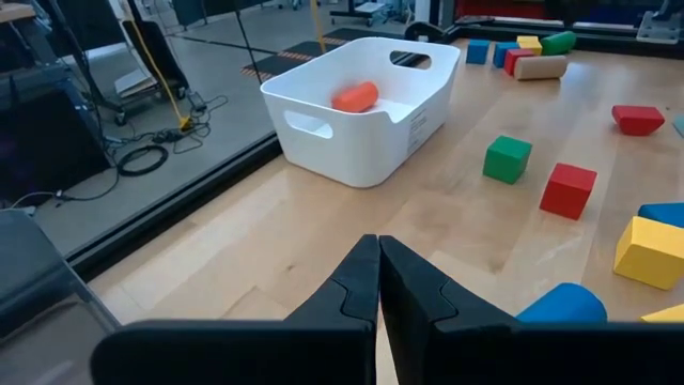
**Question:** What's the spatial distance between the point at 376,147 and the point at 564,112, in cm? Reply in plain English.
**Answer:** From the point at 376,147 to the point at 564,112 it is 27.2 cm.

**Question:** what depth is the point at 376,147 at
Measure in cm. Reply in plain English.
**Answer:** The point at 376,147 is at a depth of 30.1 cm.

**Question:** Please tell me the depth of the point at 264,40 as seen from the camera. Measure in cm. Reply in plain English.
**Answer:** From where the picture was taken, the point at 264,40 is about 388.1 cm away.

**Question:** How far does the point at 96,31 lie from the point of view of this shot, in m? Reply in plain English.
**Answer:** From where the picture was taken, the point at 96,31 is about 3.166 m away.

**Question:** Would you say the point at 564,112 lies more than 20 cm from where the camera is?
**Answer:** yep

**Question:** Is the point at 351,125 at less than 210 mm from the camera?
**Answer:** nope

